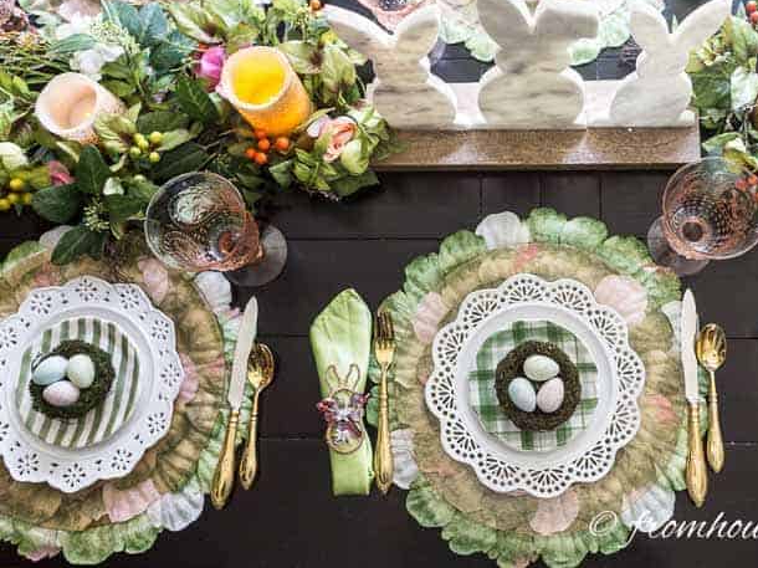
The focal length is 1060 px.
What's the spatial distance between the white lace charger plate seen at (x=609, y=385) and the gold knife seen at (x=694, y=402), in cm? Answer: Estimated: 9.7 centimeters.
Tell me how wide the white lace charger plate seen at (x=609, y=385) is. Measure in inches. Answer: Maybe 9.6 inches.
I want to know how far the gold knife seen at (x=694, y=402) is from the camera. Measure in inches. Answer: Its depth is about 47.1 inches.
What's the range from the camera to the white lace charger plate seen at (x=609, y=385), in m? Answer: 1.197 meters or so.
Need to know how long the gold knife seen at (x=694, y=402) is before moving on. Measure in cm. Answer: Around 24.0 centimeters long.
